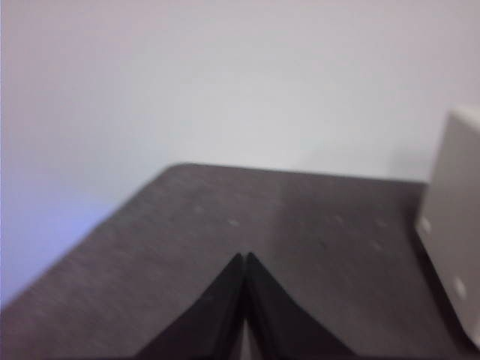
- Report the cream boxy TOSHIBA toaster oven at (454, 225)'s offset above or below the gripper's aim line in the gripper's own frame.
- down by 0.102 metres
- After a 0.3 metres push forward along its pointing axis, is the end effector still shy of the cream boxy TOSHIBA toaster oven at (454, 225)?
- nope
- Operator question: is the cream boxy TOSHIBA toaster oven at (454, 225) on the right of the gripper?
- yep
